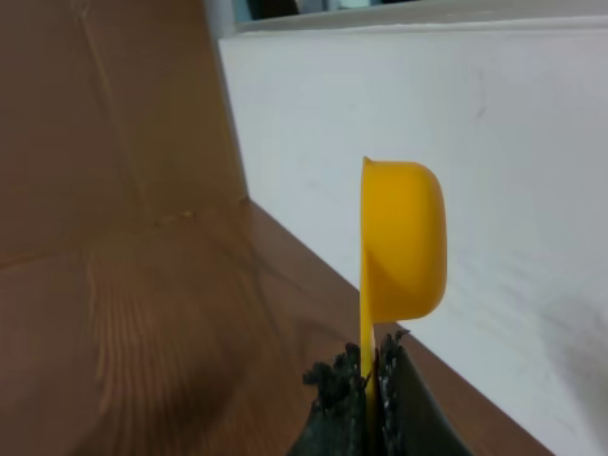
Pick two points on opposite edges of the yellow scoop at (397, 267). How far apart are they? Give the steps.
Real span ≈ 2.1 cm
Edges: (361, 267), (445, 268)
Span in the image = √((445 − 361)² + (268 − 267)²) = 84 px
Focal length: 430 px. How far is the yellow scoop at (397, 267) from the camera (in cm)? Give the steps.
Distance = focal length × real span ÷ span in the image = 430 × 2.1 ÷ 84 = 10.8 cm
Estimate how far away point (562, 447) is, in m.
0.372
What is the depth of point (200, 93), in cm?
86.6
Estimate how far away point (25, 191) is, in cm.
77.6
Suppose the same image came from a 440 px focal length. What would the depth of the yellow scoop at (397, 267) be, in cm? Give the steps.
Distance = focal length × real span ÷ span in the image = 440 × 2.1 ÷ 84 = 11.0 cm
